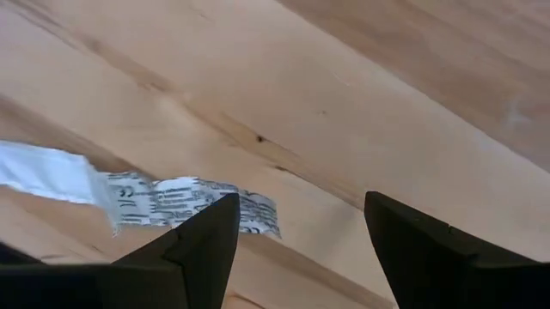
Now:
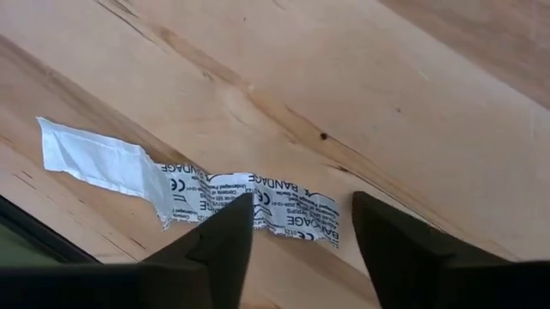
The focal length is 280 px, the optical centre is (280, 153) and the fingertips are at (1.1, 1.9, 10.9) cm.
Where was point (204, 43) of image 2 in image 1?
[135, 53]
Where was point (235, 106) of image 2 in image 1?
[173, 113]
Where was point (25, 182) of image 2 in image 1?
out of view
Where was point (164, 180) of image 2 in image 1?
[112, 187]
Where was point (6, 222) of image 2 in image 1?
out of view
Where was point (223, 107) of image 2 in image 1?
[161, 115]
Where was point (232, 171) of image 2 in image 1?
[176, 175]
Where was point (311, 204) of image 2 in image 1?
[251, 202]
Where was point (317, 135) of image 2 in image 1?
[254, 138]
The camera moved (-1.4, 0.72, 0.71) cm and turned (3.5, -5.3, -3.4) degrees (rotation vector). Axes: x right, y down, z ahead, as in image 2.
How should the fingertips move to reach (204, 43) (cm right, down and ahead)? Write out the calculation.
Match in image 1: (135, 53)
Lens distortion: small
Without the rotation = (135, 53) rotated by (-3.5, 5.3, 3.4) degrees = (174, 68)
Disparity in x = 174 - 204 = -30 px
Pixels from centre = 174 - 280 = -106 px
Depth = (focal length * move right - pixels from centre * move ahead) / disparity = (280 * (-1.4) - (-106) * 0.71) / (-30) = (-392 - (-75.26)) / (-30) = -316.74 / (-30) = 10.6 cm
Right of the camera = (x - centre x) * depth / focal length = (204 - 280) * 10.6 / 280 = -2.9 cm
Down from the camera = (y - centre y) * depth / focal length = (43 - 153) * 10.6 / 280 = -4.2 cm
Offset = (right, down, depth) - fingertips = (-2.9, -4.2, 10.6) - (1.1, 1.9, 10.9) = (-4.0, -6.1, -0.3) cm
Is that point where the fingertips would close? no
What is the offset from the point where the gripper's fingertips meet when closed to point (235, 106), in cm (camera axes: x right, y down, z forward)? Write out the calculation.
Match in image 1: (173, 113)
Lens distortion: small
Without the rotation = (173, 113) rotated by (-3.5, 5.3, 3.4) degrees = (204, 126)
Disparity in x = 204 - 235 = -31 px
Pixels from centre = 204 - 280 = -76 px
Depth = (focal length * move right - pixels from centre * move ahead) / disparity = (280 * (-1.4) - (-76) * 0.71) / (-31) = (-392 - (-53.96)) / (-31) = -338.04 / (-31) = 10.9 cm
Right of the camera = (x - centre x) * depth / focal length = (235 - 280) * 10.9 / 280 = -1.8 cm
Down from the camera = (y - centre y) * depth / focal length = (106 - 153) * 10.9 / 280 = -1.8 cm
Offset = (right, down, depth) - fingertips = (-1.8, -1.8, 10.9) - (1.1, 1.9, 10.9) = (-2.9, -3.7, 0.0) cm
Is that point where the fingertips would close? no
